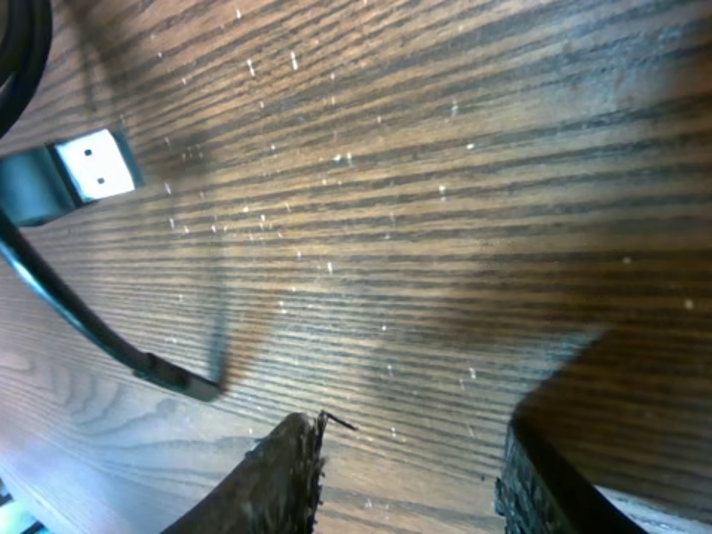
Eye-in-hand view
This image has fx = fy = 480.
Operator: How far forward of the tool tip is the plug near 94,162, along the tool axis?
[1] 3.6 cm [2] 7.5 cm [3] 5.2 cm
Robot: 3
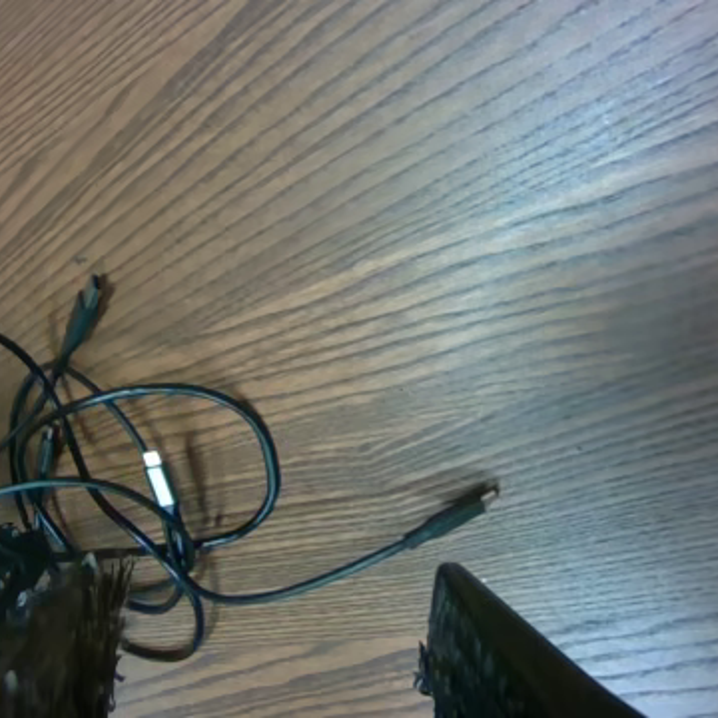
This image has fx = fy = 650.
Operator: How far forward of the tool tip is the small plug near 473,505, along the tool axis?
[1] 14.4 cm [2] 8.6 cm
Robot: 1
